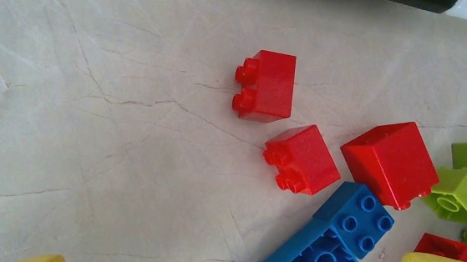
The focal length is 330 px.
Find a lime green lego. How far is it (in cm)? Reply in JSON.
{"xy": [460, 199], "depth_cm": 18.8}
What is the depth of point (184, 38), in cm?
18.3
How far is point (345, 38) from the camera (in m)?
0.208
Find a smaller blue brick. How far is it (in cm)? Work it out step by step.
Position in the image: (360, 218)
Edges: (332, 195), (380, 238)
Apparent size = sqrt((380 - 332)^2 + (238 - 195)^2) = 64 px
Actual size ≈ 3.5 cm
Distance from the camera = focal length * actual size / apparent size = 330 * 3.5 / 64 = 18.0 cm
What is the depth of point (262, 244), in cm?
19.2
